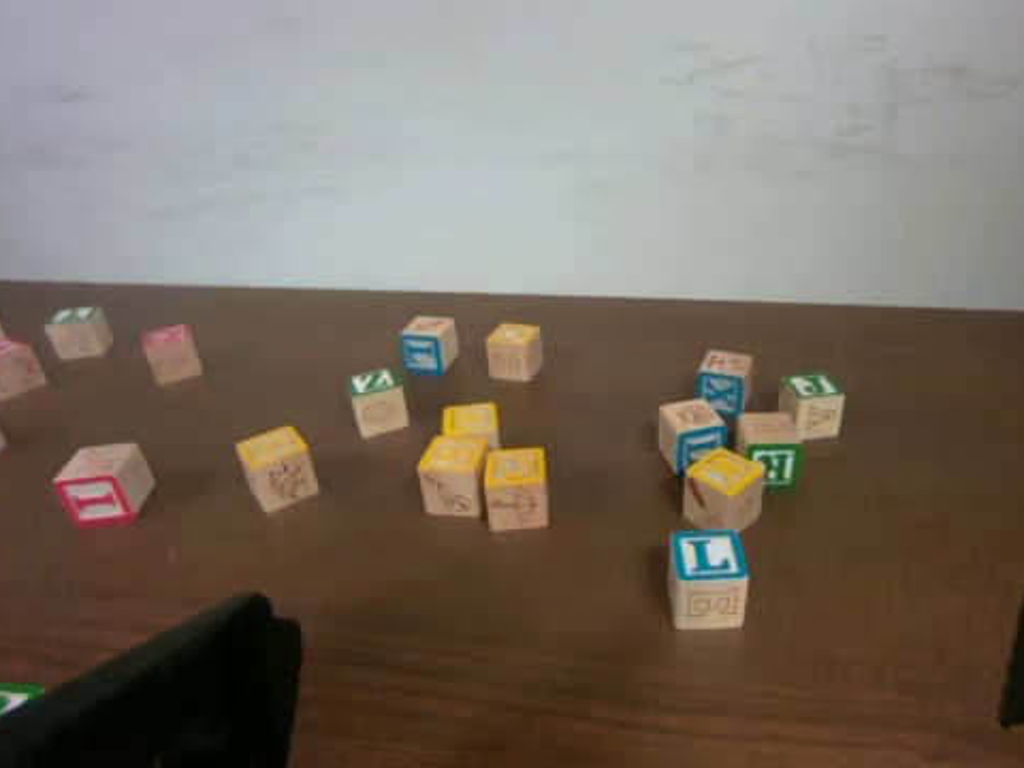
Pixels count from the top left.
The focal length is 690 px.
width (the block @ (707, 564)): 3.3cm
